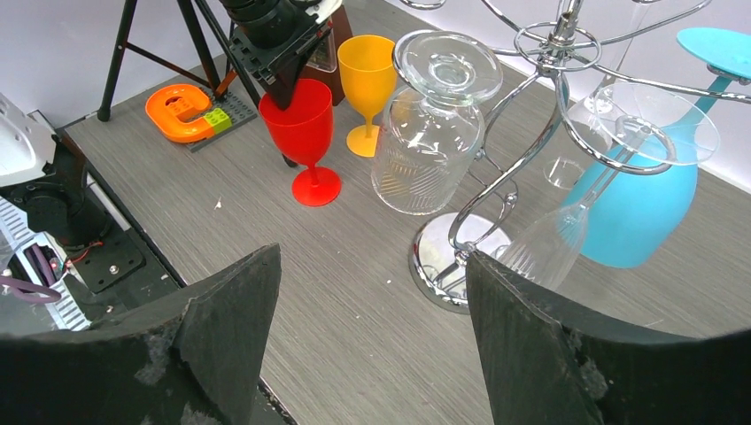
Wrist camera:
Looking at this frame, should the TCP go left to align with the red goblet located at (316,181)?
Yep
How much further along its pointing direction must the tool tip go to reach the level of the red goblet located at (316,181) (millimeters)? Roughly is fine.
321 millimetres
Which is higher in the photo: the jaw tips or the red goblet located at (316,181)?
The red goblet located at (316,181)
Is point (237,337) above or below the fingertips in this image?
Below
